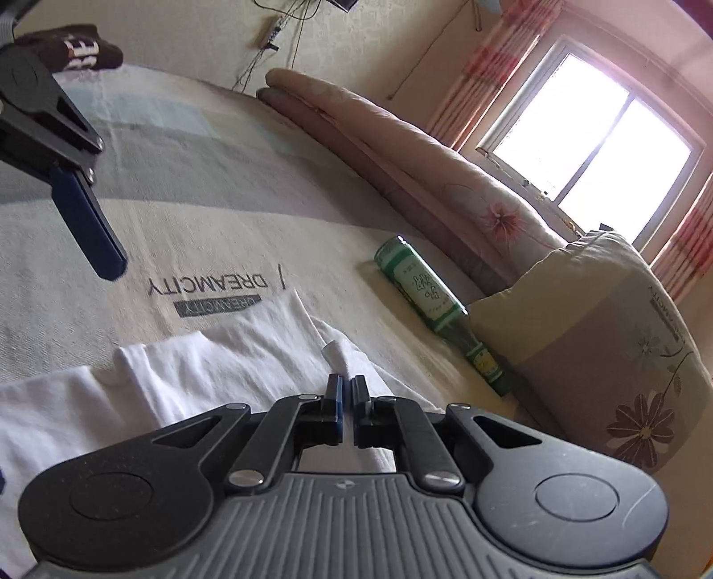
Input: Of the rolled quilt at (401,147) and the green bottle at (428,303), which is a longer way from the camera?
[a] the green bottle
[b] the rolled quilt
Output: b
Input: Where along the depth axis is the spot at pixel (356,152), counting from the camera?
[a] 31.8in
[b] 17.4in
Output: a
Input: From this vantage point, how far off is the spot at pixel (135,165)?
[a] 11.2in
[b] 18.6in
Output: a
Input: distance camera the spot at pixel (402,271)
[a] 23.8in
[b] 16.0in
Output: b
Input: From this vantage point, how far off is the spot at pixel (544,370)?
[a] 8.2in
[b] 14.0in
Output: b
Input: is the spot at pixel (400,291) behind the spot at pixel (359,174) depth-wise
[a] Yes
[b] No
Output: b
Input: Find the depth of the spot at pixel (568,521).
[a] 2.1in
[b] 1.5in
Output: b
